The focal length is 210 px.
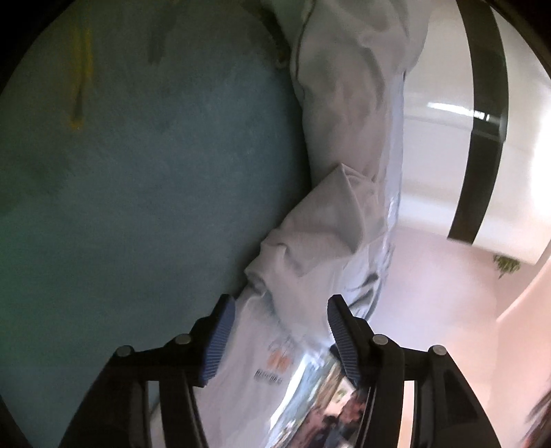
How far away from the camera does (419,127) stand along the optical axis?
3.386 ft

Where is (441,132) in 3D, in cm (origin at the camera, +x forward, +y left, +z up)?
(95.7, -111.0, 69.4)

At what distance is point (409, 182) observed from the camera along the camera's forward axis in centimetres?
135.9

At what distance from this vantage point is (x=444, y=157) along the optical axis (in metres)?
1.054

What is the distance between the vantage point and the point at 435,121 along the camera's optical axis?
0.937m

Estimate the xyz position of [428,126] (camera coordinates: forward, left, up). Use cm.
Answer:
(98.8, -101.8, 72.9)

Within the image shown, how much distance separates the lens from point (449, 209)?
126.7cm

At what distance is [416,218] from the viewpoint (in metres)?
1.524

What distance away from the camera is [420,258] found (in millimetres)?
1639

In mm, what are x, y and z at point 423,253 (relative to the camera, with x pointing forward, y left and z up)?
(1627, -1387, -160)

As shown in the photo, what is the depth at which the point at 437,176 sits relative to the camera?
3.870ft

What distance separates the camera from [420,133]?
1056 millimetres
